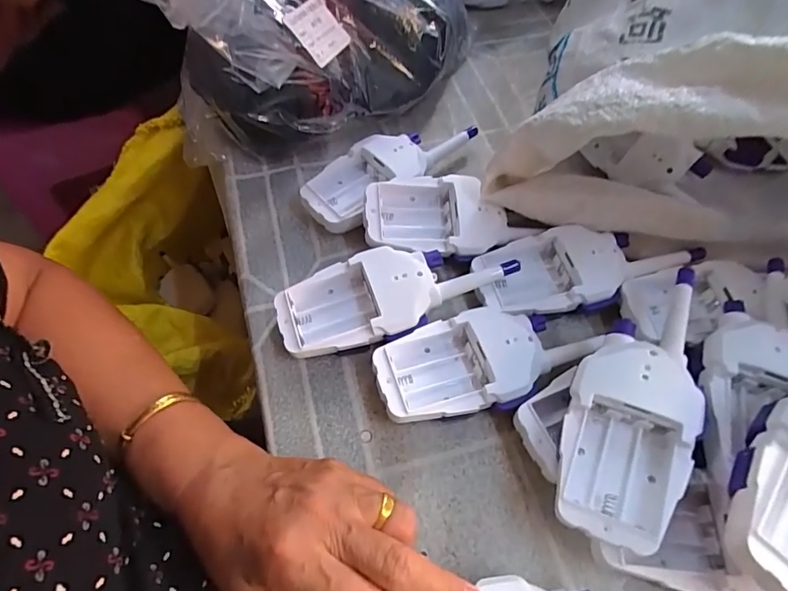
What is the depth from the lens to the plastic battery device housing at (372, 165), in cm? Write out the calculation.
Edges: (332, 232), (474, 125)
Real size across the line of sight ~ 15.1 cm
Size in pixels = sqrt((474 - 332)**2 + (232 - 125)**2) = 178 px
Focal length ~ 470 px
Distance from the camera = focal length * real size / size in pixels = 470 * 15.1 / 178 = 39.9 cm
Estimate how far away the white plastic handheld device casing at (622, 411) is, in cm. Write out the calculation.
Edges: (684, 267), (614, 545)
Real size across the line of sight ~ 15.6 cm
Size in pixels = sqrt((684 - 614)**2 + (545 - 267)**2) = 287 px
Distance from the camera = focal length * real size / size in pixels = 470 * 15.6 / 287 = 25.5 cm
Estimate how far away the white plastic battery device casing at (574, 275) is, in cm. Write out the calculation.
Edges: (475, 291), (706, 253)
Real size across the line of sight ~ 16.7 cm
Size in pixels = sqrt((706 - 475)**2 + (291 - 253)**2) = 234 px
Distance from the camera = focal length * real size / size in pixels = 470 * 16.7 / 234 = 33.5 cm
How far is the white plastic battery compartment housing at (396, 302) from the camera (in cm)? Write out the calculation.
Edges: (283, 345), (517, 259)
Real size across the line of sight ~ 17.2 cm
Size in pixels = sqrt((517 - 283)**2 + (345 - 259)**2) = 249 px
Distance from the camera = focal length * real size / size in pixels = 470 * 17.2 / 249 = 32.5 cm
